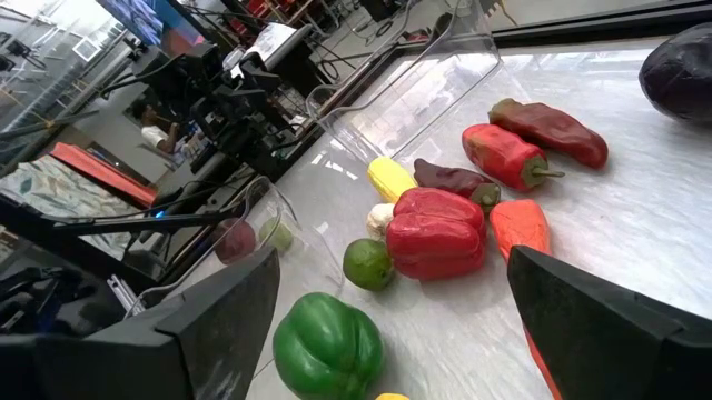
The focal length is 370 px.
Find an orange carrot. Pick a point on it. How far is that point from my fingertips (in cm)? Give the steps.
Where the fingertips would meet: pixel (394, 264), depth: about 10.9 cm
Orange carrot: pixel (517, 220), depth: about 24.8 cm
Ahead = object depth - fingertip depth = 24.8 - 10.9 = 13.9 cm
Right of the fingertips: about 9.8 cm
Down from the fingertips: about -0.6 cm
Straight-line distance = sqrt(ahead^2 + right^2 + down^2) = sqrt(13.9^2 + 9.8^2 + (-0.6)^2) = 17.0 cm
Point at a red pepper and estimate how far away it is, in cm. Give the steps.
Location: (510, 159)
Edge pixels: (499, 179), (521, 139)
Size in the image = sqrt((521 - 499)^2 + (179 - 139)^2) = 46 px
True size: about 3.8 cm
Depth = focal length * true size / size in the image = 370 * 3.8 / 46 = 30.6 cm
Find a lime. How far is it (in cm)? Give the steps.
Location: (367, 260)
Edge pixels: (368, 239), (368, 289)
Size in the image = 289 - 239 = 50 px
True size: about 4.5 cm
Depth = focal length * true size / size in the image = 370 * 4.5 / 50 = 33.3 cm
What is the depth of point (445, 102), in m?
0.497
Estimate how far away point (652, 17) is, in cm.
33.0
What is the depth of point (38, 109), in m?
4.027
